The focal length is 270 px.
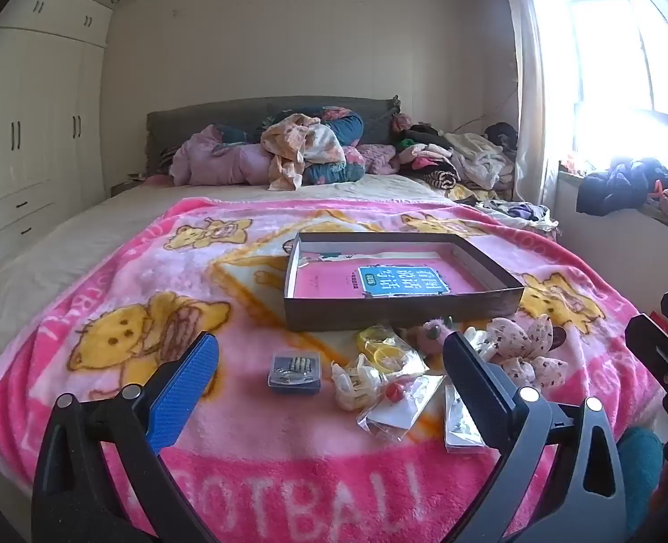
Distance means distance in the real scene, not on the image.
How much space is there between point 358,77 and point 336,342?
96.65 inches

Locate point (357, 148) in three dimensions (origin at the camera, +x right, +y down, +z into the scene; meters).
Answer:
(0.171, -0.862, 1.793)

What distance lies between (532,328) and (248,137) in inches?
81.79

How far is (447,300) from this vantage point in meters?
0.29

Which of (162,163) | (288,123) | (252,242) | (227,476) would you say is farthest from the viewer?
(162,163)

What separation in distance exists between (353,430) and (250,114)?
2.24 m

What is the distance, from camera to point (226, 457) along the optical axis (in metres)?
0.16

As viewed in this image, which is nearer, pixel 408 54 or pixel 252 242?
pixel 252 242

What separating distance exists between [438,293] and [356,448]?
25.2 cm

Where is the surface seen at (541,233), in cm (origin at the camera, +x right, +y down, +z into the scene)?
(112.7, -19.2, 116.9)

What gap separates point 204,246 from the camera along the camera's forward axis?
51.4cm

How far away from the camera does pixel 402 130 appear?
1804 millimetres

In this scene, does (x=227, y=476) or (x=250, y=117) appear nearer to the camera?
(x=227, y=476)

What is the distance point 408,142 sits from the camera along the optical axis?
5.753 ft

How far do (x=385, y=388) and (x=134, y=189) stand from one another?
1931 millimetres

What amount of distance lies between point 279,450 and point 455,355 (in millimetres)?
153

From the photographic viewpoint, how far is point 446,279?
40.0cm

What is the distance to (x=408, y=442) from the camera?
0.18 m

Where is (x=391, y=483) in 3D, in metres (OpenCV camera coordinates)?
(0.041, 0.148, 0.146)

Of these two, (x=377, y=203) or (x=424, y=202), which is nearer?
(x=377, y=203)

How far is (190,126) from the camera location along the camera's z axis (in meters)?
1.79

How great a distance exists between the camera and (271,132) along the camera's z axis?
1.26m

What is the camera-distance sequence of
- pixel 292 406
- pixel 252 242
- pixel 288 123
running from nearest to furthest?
pixel 292 406 → pixel 252 242 → pixel 288 123
